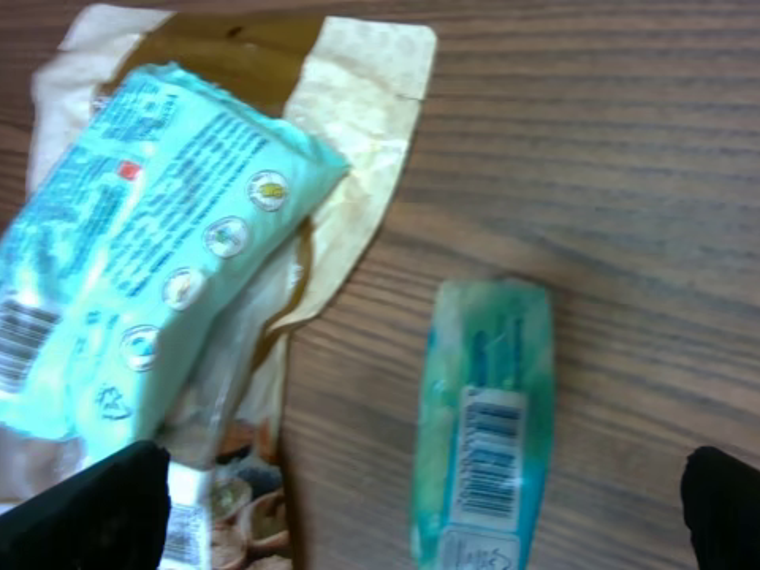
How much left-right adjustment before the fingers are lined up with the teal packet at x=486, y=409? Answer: Right by 12 mm
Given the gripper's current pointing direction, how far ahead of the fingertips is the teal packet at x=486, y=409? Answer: About 28 mm
